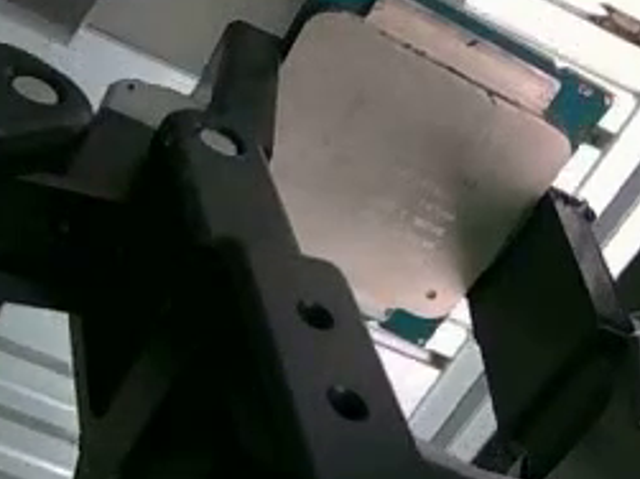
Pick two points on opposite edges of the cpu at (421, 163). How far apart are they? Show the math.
Real span ≈ 4.4 cm
Endpoints: (284, 56), (512, 233)
Span in pixels = sqrt((512 - 284)^2 + (233 - 56)^2) = 289 px
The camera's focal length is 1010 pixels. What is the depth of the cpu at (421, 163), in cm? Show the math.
Depth = focal length * real span / span in pixels = 1010 * 4.4 / 289 = 15.4 cm
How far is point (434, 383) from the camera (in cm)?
43.2
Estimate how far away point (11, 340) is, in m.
0.43
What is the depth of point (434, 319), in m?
0.16
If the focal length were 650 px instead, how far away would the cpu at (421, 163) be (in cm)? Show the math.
Depth = focal length * real span / span in pixels = 650 * 4.4 / 289 = 9.9 cm
